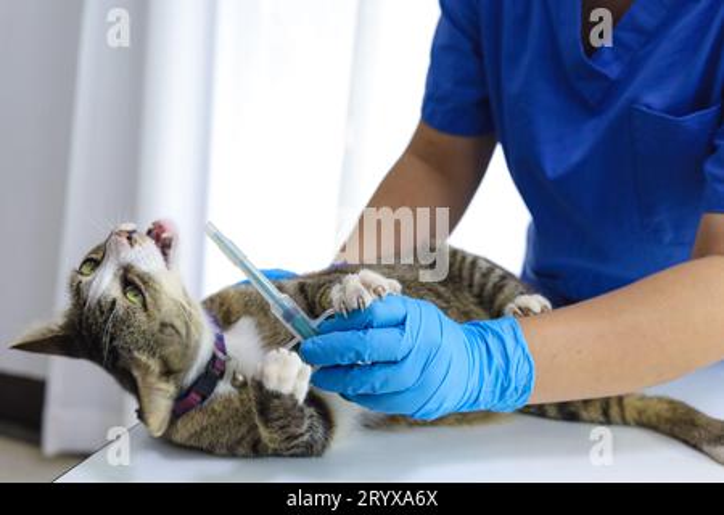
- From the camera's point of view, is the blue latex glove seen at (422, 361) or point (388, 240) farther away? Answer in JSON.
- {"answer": "point (388, 240)"}
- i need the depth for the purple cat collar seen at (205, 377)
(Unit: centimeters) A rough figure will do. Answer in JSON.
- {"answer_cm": 89}
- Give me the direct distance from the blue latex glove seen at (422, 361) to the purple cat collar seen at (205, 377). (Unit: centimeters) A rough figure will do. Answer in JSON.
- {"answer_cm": 18}
